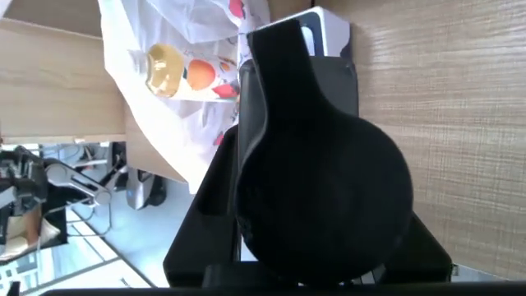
**Question:** For a two-finger grasp, how wide is the yellow liquid? (in cm)
**Answer:** Roughly 3.9 centimeters.

**Question:** I'm curious how long the yellow liquid is. (in cm)
**Answer:** Roughly 6.3 centimeters.

